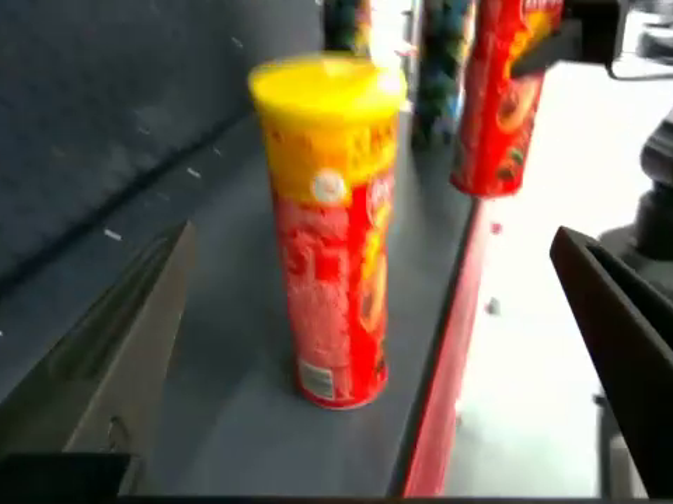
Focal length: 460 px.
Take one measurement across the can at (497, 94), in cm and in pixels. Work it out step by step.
True size ≈ 5.9 cm
Edge pixels: (466, 89), (537, 101)
Size in pixels = √((537 - 466)² + (101 - 89)²) = 72 px
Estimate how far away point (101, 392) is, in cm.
7.3
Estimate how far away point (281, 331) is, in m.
0.371
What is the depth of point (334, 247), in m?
0.233
